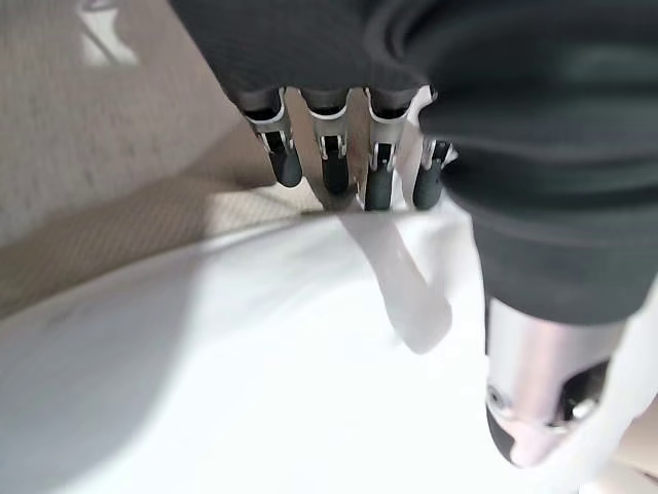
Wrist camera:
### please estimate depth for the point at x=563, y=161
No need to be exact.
6cm

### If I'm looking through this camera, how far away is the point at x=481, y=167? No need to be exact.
7cm

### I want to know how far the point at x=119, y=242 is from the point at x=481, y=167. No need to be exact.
14cm

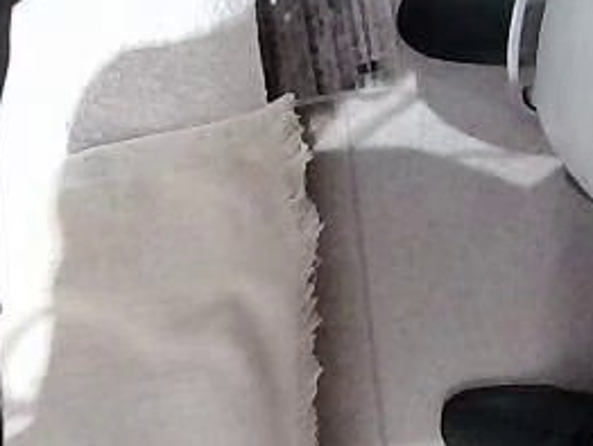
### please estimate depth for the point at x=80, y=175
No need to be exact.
42cm

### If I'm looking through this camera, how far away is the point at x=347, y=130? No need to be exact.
58cm

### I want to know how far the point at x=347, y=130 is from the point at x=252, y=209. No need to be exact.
14cm

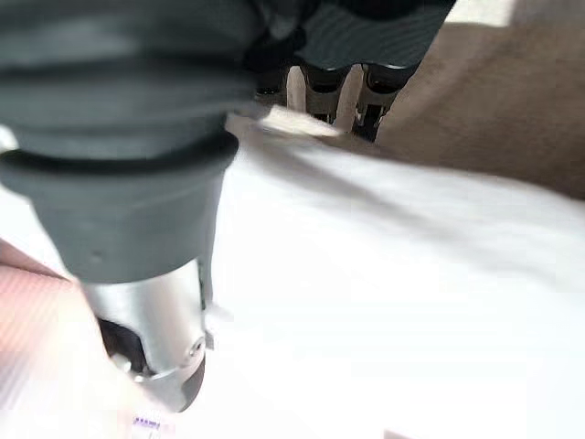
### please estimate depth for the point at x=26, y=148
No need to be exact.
11cm

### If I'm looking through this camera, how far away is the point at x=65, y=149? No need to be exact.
11cm

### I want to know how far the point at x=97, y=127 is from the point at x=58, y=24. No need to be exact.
3cm

